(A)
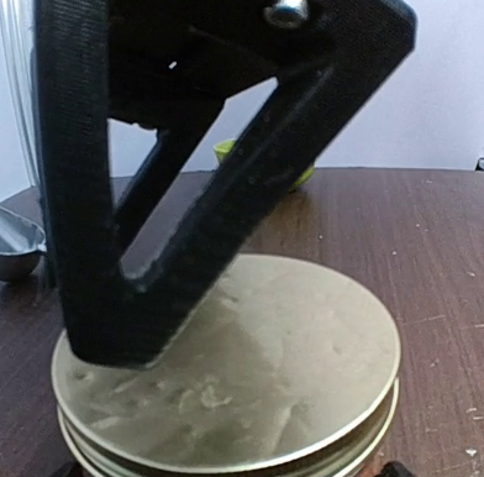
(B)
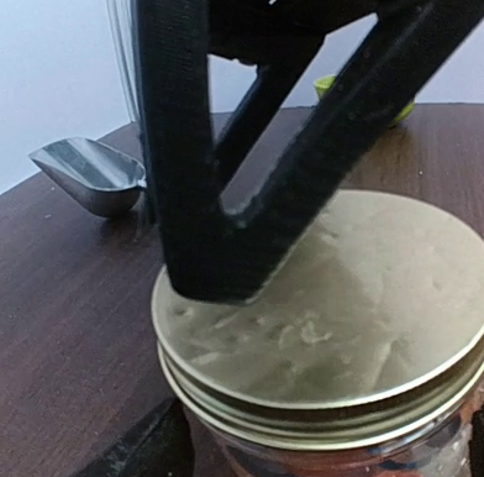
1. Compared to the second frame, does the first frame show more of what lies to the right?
yes
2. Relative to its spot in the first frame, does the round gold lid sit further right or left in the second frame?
right
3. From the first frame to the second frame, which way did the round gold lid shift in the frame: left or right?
right
